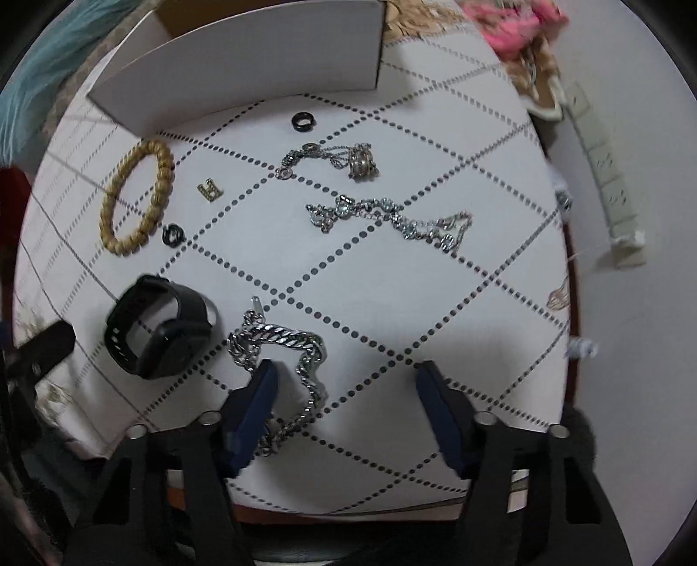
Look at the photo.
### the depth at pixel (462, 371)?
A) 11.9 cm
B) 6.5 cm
A)

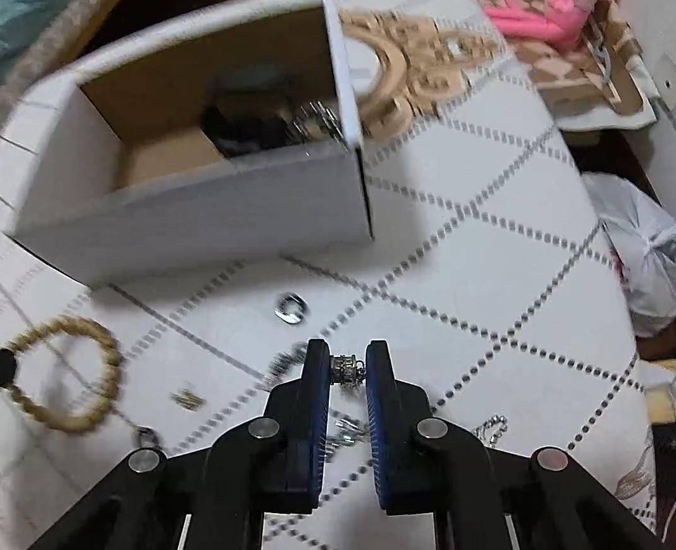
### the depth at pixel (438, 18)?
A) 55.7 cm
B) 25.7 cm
B)

